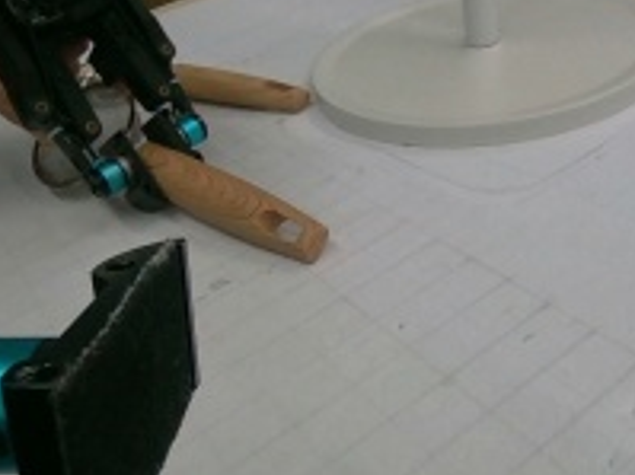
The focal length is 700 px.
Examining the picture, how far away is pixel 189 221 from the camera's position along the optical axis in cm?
33.4

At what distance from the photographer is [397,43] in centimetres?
43.6

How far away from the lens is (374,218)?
302 millimetres

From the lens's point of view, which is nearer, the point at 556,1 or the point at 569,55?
the point at 569,55

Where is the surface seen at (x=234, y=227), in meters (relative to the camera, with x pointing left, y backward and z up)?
(0.035, -0.303, 0.004)

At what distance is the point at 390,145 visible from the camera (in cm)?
35.3

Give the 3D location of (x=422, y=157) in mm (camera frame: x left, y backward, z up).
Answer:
(-52, -336, 39)

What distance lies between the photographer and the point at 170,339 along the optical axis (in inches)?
3.78

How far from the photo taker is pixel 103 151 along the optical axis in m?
0.336

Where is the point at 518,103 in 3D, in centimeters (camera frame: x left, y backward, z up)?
(-10.0, -33.9, 6.6)

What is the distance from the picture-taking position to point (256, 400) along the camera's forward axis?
0.754ft

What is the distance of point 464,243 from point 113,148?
0.565 ft

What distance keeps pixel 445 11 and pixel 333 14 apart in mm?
113

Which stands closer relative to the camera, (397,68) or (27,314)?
(27,314)

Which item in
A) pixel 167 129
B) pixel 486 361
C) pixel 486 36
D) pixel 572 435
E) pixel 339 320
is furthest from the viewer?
pixel 486 36

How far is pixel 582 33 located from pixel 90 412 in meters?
0.385

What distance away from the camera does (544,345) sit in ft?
0.725

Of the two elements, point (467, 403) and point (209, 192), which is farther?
point (209, 192)

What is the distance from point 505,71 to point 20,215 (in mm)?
270

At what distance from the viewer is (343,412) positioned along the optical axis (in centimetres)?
21.7

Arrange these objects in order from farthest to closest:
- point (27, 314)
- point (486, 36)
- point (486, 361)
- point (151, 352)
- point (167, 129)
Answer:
point (486, 36) → point (167, 129) → point (27, 314) → point (486, 361) → point (151, 352)

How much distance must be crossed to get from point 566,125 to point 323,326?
0.162 m

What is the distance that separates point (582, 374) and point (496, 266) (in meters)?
0.061
